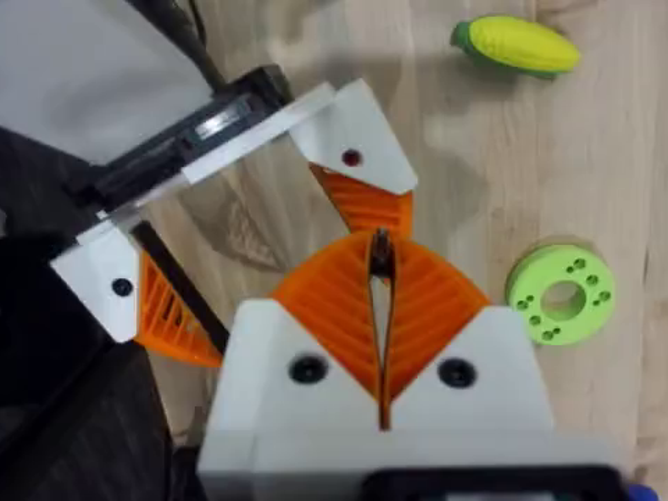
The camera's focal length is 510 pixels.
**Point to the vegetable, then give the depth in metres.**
column 517, row 45, 0.339 meters

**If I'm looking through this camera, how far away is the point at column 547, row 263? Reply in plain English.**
From the lens, the point at column 547, row 263 is about 0.402 meters away.

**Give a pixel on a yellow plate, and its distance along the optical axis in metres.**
I don't see the yellow plate anywhere in the frame.

